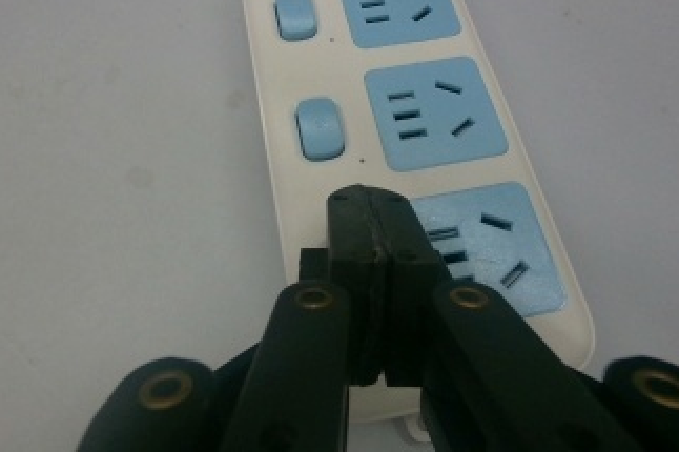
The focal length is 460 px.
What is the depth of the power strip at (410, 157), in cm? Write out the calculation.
Real size ≈ 6.9 cm
Endpoints: (272, 179), (519, 140)
Size in the image = sqrt((519 - 272)^2 + (179 - 140)^2) = 250 px
Distance = focal length * real size / size in the image = 460 * 6.9 / 250 = 12.7 cm
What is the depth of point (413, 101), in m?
0.130
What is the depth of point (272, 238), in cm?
14.6
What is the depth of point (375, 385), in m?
0.084
